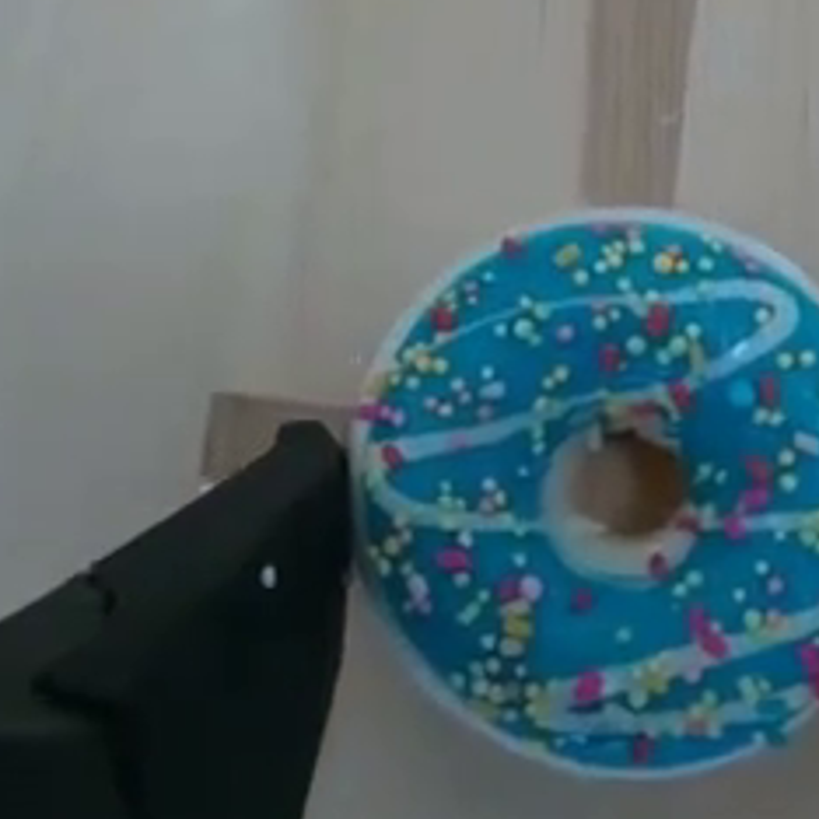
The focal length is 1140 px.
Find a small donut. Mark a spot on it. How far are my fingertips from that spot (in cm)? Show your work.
Where the fingertips would meet: at (636, 466), depth ~ 10.9 cm
Small donut: at (628, 435), depth ~ 9.6 cm
Forward = object depth - fingertip depth = 9.6 - 10.9 = -1.3 cm
Right of the fingertips ~ -0.2 cm
Down from the fingertips ~ -0.5 cm
Distance = sqrt(forward**2 + right**2 + down**2) = sqrt((-1.3)**2 + (-0.2)**2 + (-0.5)**2) = 1.4 cm
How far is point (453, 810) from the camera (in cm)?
10.4
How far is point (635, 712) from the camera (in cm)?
8.9
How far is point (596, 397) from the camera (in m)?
0.093
